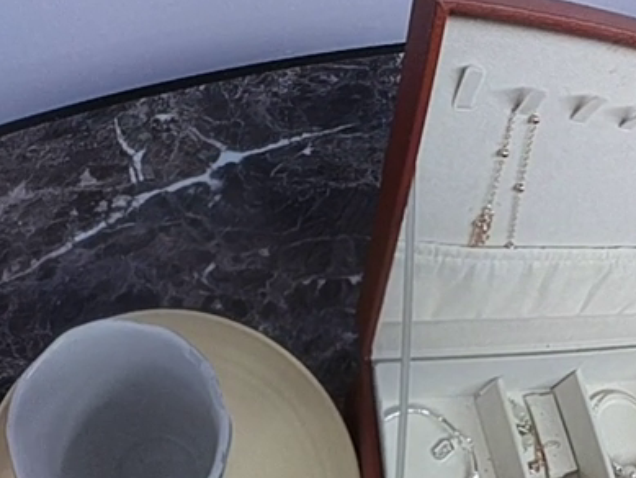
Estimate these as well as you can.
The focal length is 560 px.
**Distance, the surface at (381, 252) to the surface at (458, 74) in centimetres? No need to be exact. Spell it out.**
eight centimetres

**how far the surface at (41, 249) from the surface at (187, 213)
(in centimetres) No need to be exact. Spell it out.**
ten centimetres

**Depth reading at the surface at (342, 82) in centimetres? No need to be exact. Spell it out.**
forty-six centimetres

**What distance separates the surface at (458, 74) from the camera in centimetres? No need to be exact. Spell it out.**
nineteen centimetres

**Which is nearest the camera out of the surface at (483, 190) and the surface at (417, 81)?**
the surface at (417, 81)

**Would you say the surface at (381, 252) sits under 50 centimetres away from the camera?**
yep

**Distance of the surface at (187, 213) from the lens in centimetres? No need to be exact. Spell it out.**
thirty-seven centimetres

